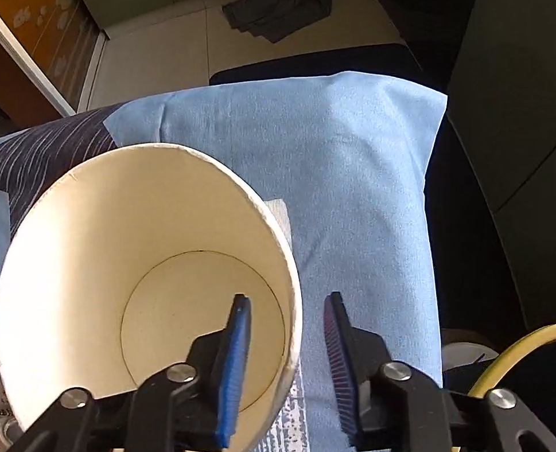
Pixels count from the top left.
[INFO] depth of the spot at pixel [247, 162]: 0.227 meters
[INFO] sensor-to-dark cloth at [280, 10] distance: 1.362 meters
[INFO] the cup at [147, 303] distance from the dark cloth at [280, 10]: 1.541 meters
